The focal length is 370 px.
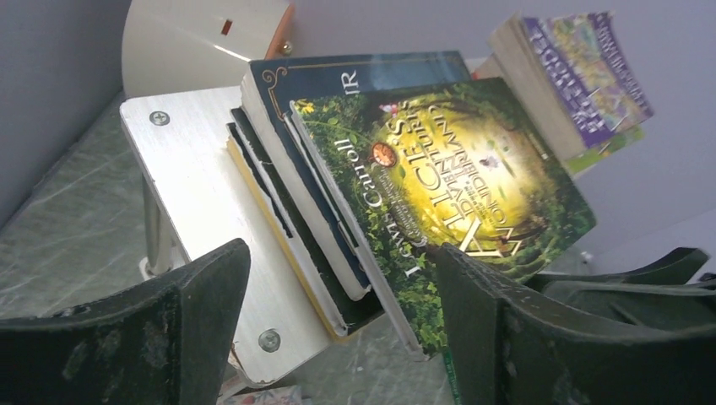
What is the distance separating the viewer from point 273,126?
204mm

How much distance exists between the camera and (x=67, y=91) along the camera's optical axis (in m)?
0.508

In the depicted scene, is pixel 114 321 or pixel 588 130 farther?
pixel 588 130

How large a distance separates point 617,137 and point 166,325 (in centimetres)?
42.5

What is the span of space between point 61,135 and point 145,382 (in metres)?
0.612

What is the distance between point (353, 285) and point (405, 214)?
49 millimetres

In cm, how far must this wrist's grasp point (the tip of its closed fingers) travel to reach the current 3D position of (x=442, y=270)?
4.1

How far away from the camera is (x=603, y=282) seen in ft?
0.759

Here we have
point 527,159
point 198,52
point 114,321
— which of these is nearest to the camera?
point 114,321

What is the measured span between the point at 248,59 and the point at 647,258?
3.233 feet

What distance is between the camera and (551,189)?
27.8 cm

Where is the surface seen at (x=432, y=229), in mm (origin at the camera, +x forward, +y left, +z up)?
(207, -43, -14)

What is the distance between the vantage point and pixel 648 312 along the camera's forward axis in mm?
204

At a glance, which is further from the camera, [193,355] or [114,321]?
[193,355]

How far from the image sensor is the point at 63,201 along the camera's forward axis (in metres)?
0.506

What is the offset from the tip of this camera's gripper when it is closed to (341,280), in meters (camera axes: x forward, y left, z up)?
(0.047, 0.002, -0.023)

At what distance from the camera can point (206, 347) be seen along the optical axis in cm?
10.6

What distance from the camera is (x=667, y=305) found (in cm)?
20.1

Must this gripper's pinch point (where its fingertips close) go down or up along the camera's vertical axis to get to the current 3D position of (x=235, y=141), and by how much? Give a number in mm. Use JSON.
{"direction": "up", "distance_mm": 58}

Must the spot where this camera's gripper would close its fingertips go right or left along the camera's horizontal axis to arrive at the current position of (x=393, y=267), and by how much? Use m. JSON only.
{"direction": "right", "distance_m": 0.025}

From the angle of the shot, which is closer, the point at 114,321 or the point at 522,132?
the point at 114,321

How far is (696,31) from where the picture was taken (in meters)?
0.521

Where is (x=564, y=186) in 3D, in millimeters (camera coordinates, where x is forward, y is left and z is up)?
(287, -165, 14)

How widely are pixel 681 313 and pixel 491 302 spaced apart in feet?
0.616

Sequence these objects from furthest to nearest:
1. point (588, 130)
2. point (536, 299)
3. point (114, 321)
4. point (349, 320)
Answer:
point (588, 130) → point (349, 320) → point (536, 299) → point (114, 321)

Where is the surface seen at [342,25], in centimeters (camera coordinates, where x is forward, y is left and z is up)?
(60.6, 2.4, 29.9)

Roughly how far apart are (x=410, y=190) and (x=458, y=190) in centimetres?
3.7
